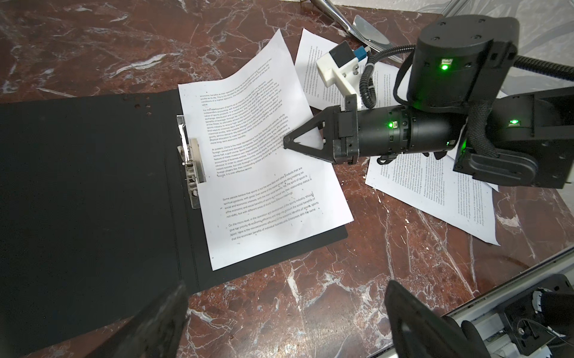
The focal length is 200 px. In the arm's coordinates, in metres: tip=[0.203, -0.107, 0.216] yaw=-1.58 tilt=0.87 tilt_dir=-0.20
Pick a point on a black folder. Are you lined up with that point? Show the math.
Black folder: at (102, 233)
Going straight down, the gripper lands at: (250, 275)
Offset right in the picture ≈ -0.192 m
Offset up in the picture ≈ 0.050 m
Picture right, in the arm's axes = (cos(yaw), sin(yaw)) = (cos(-1.58), sin(-1.58)) = (-0.009, -1.000)
Picture up, in the arm's axes = (-sin(yaw), cos(yaw)) = (1.000, -0.009)
Move = offset right × picture right + offset up × picture up = -0.192 × (-0.009, -1.000) + 0.050 × (1.000, -0.009) = (0.052, 0.192) m
Goal = tip + move = (0.203, -0.107) + (0.052, 0.192) = (0.255, 0.085) m
Length of the move = √(0.052² + 0.192²) = 0.199 m
Lined up (within 0.02 m)? 0.199 ≥ 0.02, so no
